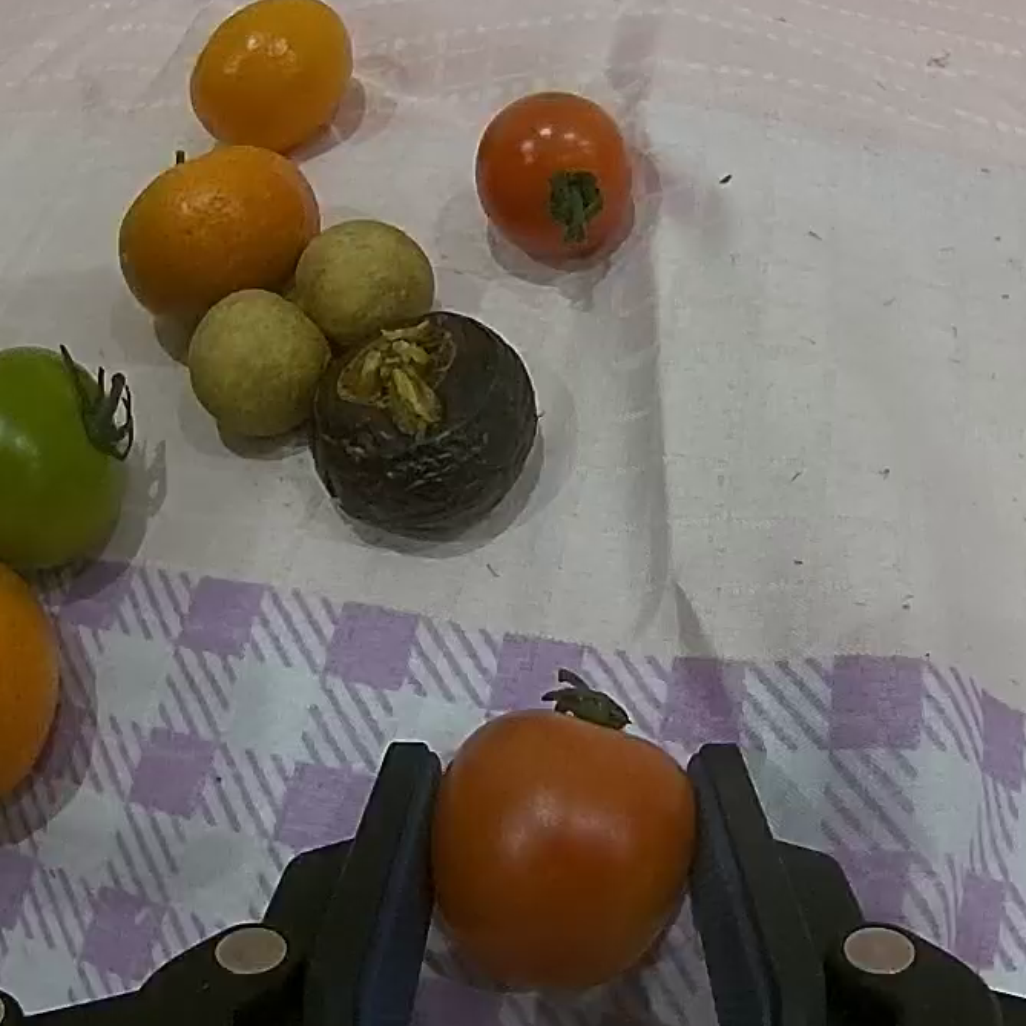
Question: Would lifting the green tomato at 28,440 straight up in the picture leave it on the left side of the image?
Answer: yes

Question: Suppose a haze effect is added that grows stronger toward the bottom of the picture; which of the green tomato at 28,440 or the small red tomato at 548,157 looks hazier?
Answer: the green tomato

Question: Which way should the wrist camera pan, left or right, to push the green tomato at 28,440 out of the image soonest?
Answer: right

